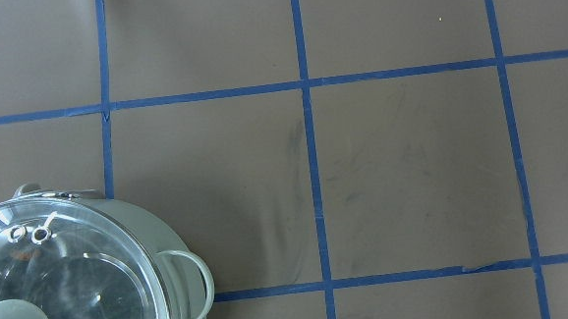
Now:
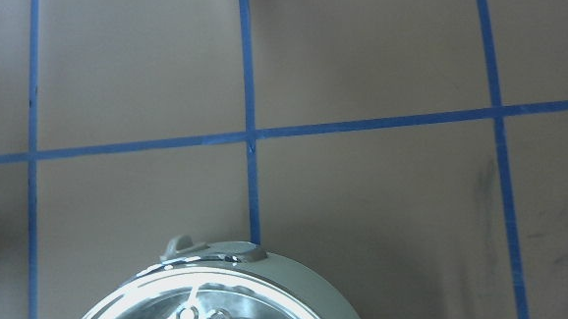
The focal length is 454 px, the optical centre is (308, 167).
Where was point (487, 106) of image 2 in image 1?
[297, 79]
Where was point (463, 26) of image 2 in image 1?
[278, 16]
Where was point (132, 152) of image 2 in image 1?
[2, 124]
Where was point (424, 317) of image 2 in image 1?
[246, 248]
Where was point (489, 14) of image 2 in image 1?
[299, 6]
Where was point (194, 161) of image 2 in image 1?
[56, 130]
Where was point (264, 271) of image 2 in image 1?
[90, 202]
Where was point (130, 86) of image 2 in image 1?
[0, 68]
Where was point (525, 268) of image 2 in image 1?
[324, 205]
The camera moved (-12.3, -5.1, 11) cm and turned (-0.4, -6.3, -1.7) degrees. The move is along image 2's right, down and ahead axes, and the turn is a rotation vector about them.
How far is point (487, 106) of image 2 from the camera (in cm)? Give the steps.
Same point in image 1: (297, 79)
Lens distortion: small
With the camera's turn undone = (297, 79) rotated by (0.4, 6.3, 1.7) degrees = (350, 76)
Parallax in x = 350 − 487 = -137 px
Pixels from centre = 350 − 308 = 42 px
Depth = (focal length × move right − pixels from centre × move ahead) / parallax = (454 × (-12.3) − 42 × 11) / (-137) = (-5584.2 − 462) / (-137) = -6046.2 / (-137) = 44.1 cm
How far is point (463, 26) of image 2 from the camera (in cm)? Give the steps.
Same point in image 1: (278, 16)
Lens distortion: small
With the camera's turn undone = (278, 16) rotated by (0.4, 6.3, 1.7) degrees = (333, 12)
Parallax in x = 333 − 463 = -130 px
Pixels from centre = 333 − 308 = 25 px
Depth = (focal length × move right − pixels from centre × move ahead) / parallax = (454 × (-12.3) − 25 × 11) / (-130) = (-5584.2 − 275) / (-130) = -5859.2 / (-130) = 45.1 cm
